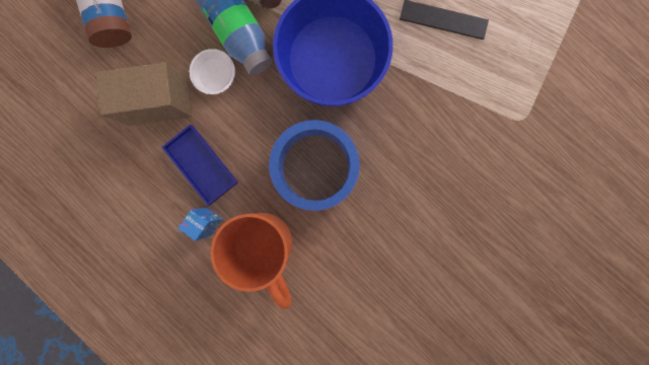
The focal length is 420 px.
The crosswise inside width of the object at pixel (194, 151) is 1.5 in.
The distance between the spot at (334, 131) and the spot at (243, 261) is 7.2 in.
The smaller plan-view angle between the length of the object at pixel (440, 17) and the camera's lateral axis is 14 deg.
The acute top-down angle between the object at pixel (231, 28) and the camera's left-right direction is 58 deg.
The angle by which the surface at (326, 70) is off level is 0 deg.
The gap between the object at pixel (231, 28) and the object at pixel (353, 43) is 0.3 in.
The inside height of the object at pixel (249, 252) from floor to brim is 3.2 in.
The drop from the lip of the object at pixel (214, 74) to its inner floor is 0.4 in.
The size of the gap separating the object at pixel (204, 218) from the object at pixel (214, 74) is 5.1 in.
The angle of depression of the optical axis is 88 deg.
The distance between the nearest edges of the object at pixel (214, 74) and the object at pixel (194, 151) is 1.5 in.
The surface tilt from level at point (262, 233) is 0 deg.
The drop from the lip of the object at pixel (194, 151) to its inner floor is 0.3 in.
